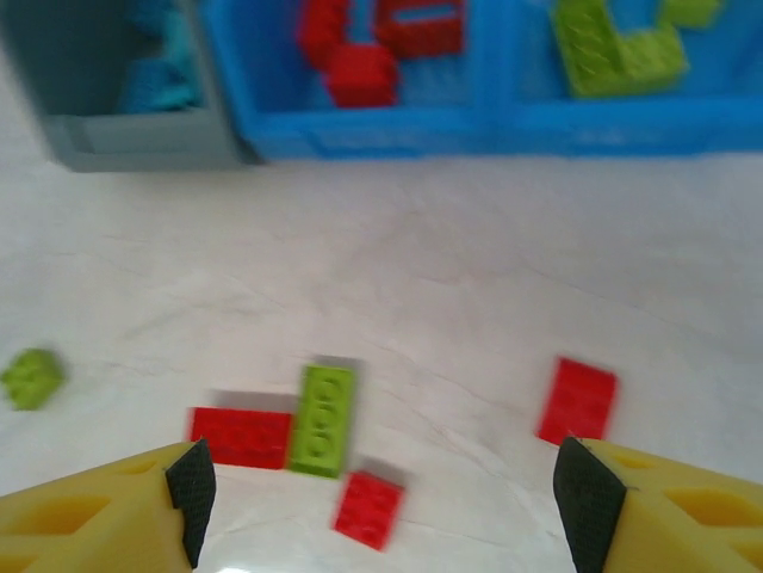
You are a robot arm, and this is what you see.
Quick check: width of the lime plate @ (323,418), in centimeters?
About 3.5 centimeters.
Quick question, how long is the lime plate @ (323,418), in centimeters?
About 6.5 centimeters.
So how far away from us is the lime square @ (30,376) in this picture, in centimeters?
About 32.8 centimeters.
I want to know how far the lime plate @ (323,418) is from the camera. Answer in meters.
About 0.279 meters.
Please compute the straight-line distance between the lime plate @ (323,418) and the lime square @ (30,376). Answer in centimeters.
About 21.9 centimeters.
